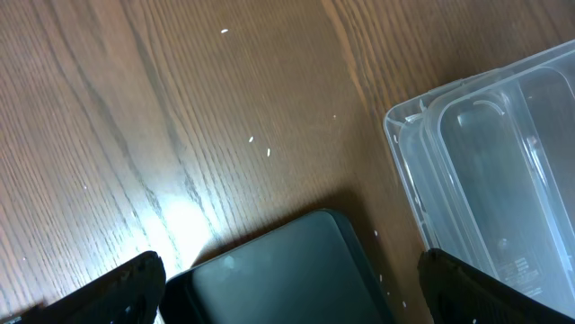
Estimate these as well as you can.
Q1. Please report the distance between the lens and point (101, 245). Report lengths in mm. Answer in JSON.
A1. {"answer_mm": 295}

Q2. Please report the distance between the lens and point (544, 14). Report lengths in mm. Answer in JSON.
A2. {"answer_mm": 294}

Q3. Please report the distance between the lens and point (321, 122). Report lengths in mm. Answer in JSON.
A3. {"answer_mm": 294}

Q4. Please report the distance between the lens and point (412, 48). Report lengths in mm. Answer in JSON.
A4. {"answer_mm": 294}

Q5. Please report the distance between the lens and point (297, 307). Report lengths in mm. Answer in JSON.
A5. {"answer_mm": 296}

